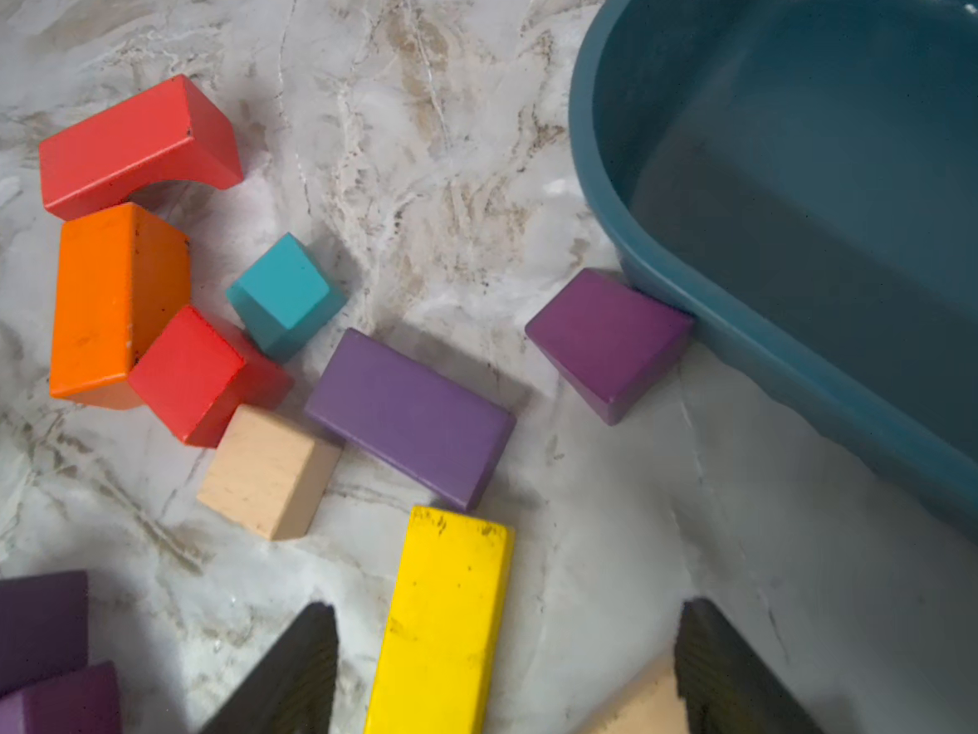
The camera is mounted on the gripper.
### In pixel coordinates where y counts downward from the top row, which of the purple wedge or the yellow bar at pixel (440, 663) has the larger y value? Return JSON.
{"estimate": "the yellow bar"}

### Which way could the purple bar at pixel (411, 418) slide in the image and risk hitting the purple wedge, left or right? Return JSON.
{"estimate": "right"}

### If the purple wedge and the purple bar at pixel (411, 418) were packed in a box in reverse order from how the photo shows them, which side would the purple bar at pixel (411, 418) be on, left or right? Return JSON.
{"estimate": "right"}

